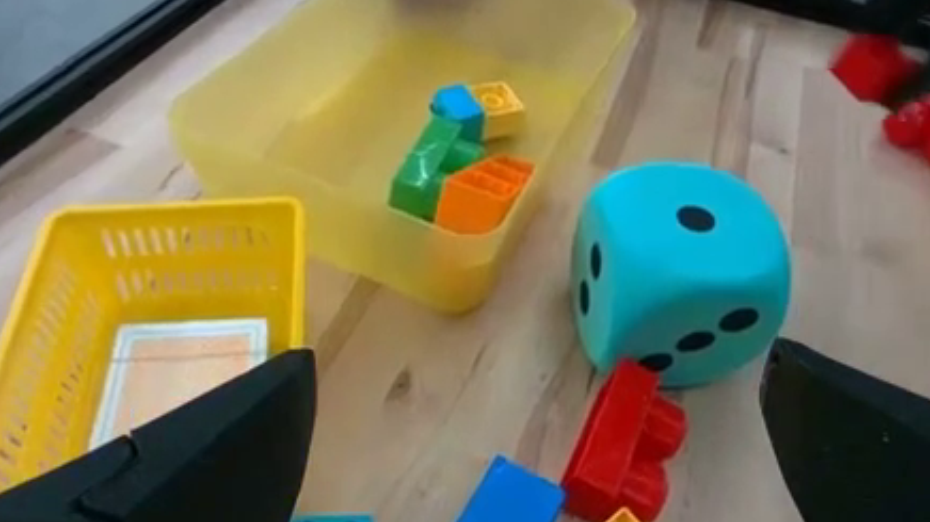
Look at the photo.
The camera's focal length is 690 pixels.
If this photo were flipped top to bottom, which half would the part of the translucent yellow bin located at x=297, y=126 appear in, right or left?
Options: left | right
left
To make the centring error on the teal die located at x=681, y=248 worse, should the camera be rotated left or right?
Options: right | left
left
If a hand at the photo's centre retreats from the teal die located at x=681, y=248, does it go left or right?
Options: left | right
left
